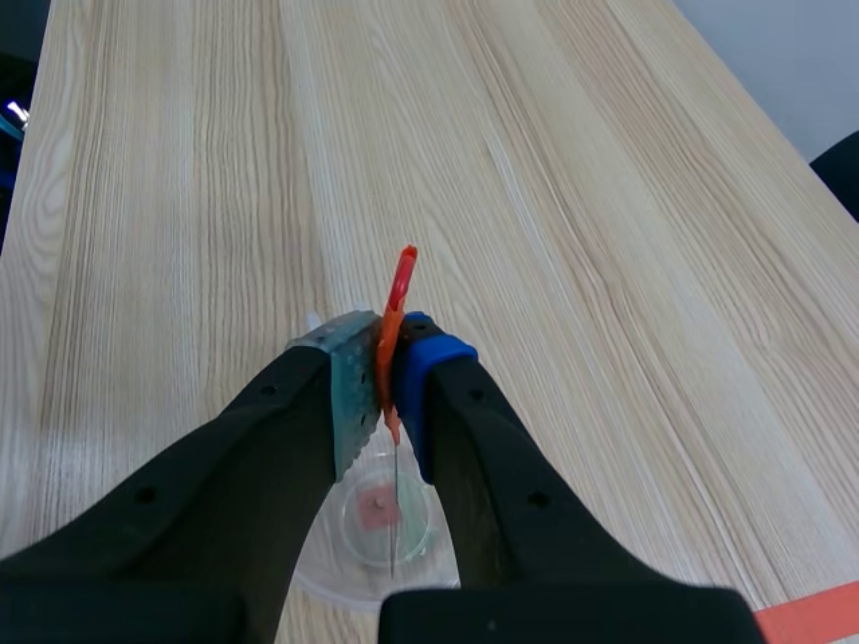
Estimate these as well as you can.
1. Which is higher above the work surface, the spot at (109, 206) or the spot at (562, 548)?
Of the spot at (109, 206) and the spot at (562, 548), the spot at (562, 548) is higher.
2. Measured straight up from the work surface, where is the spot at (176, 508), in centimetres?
Relative to the work surface, the height of the spot at (176, 508) is 21.6 centimeters.
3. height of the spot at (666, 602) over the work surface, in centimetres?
The spot at (666, 602) is 23.2 centimeters above the work surface.
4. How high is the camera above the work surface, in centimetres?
The lens's height over the work surface is 28.2 centimeters.
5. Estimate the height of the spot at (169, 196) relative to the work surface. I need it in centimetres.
The spot at (169, 196) is 0.0 centimeters above the work surface.
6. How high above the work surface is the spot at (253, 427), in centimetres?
Measured up from the work surface, the spot at (253, 427) is at 20.4 centimeters.
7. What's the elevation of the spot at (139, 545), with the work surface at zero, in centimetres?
The spot at (139, 545) is 22.0 centimeters above the work surface.
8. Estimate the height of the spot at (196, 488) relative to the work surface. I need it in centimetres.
Relative to the work surface, the height of the spot at (196, 488) is 21.4 centimeters.
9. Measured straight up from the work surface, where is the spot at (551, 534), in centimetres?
The spot at (551, 534) is 21.8 centimeters above the work surface.
